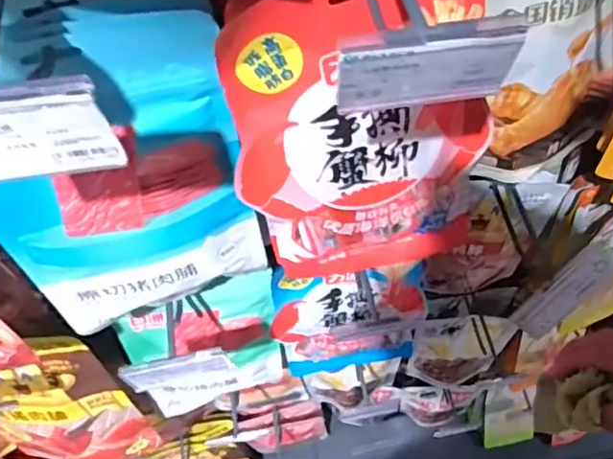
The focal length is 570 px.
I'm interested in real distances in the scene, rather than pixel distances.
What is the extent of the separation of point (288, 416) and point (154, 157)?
845mm

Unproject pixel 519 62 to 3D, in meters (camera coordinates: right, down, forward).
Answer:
(0.171, -0.133, 0.455)

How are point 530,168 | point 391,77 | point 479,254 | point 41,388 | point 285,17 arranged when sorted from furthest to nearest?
point 479,254, point 41,388, point 530,168, point 285,17, point 391,77

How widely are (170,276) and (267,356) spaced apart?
0.28 metres

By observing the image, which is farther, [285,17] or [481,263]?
[481,263]

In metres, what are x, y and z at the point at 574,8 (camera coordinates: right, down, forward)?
(0.202, -0.166, 0.426)

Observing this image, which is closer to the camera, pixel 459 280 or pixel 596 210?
pixel 596 210

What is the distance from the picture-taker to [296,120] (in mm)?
395

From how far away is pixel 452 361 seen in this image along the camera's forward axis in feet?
3.16

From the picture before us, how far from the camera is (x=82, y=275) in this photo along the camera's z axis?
0.44 metres

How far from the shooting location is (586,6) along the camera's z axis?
428 mm

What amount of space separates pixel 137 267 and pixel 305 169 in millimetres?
147

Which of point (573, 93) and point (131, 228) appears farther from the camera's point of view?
point (573, 93)

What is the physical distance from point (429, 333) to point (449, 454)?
533 mm

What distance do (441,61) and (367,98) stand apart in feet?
0.12

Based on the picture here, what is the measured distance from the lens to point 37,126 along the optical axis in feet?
0.82

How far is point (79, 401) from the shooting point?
2.098 feet

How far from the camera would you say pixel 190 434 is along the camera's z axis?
3.556ft

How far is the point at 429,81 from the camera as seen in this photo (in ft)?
0.86

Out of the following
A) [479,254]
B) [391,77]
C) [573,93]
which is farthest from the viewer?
[479,254]

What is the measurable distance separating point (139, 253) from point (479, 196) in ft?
1.27

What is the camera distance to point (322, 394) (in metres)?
1.03

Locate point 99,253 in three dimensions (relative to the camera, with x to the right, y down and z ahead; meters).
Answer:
(-0.143, 0.019, 0.431)
